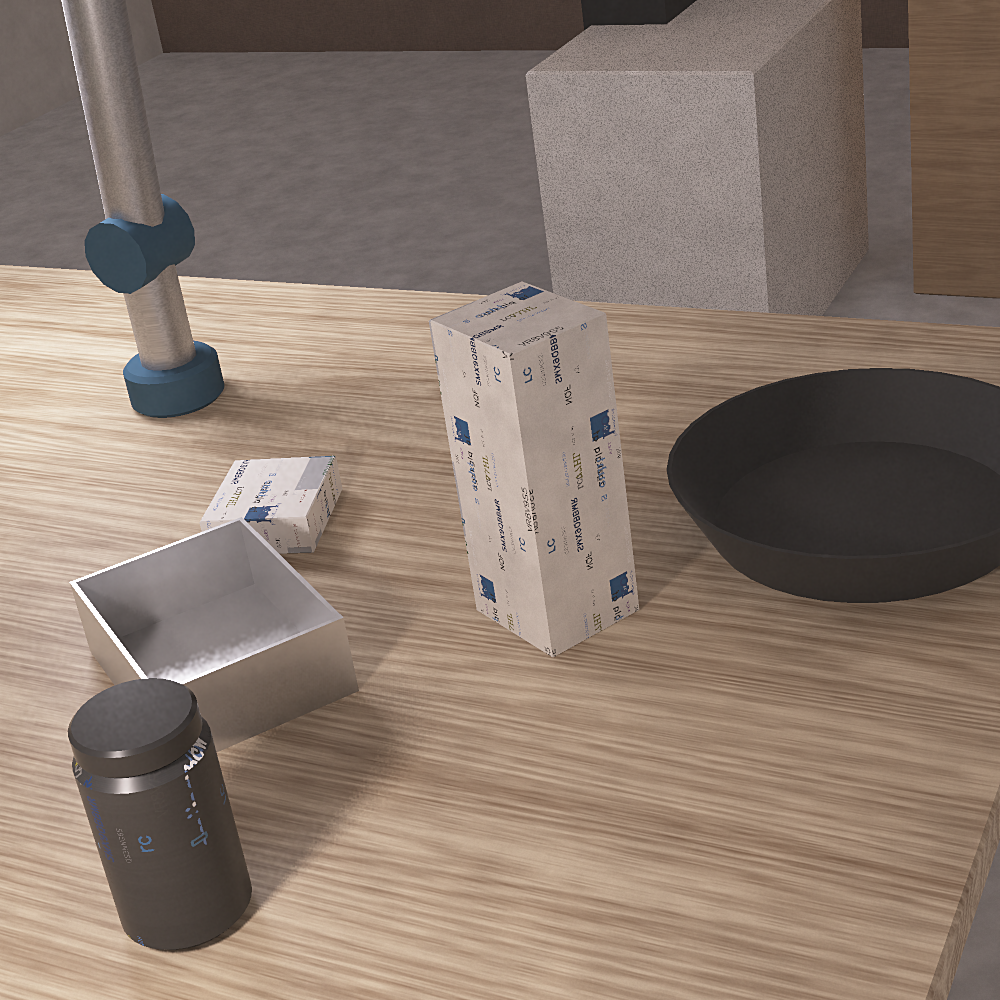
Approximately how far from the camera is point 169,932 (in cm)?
81.4

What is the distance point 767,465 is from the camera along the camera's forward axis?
3.774ft

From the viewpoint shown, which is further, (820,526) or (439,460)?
(439,460)

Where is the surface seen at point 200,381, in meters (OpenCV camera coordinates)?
(-0.230, -0.091, 1.343)

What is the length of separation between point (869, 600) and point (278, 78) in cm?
393.8

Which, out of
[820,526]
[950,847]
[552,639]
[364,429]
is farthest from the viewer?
[364,429]

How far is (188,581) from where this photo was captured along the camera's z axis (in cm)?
108.3

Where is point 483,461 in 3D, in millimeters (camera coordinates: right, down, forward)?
(-9, -21, 971)

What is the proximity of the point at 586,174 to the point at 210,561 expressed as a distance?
167.5 cm

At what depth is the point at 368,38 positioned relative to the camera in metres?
4.771

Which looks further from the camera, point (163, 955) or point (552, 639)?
point (552, 639)

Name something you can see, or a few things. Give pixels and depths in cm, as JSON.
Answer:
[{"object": "box", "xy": [279, 500], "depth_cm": 114.9}, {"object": "jar", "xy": [159, 813], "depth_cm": 78.1}]

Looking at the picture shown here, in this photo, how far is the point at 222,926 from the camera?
0.823 metres

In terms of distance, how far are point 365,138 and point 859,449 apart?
3.101 metres

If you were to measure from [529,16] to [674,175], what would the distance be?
6.908 ft

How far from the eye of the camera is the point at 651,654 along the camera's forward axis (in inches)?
38.85

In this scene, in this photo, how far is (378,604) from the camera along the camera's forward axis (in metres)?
1.072

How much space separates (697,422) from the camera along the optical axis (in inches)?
44.41
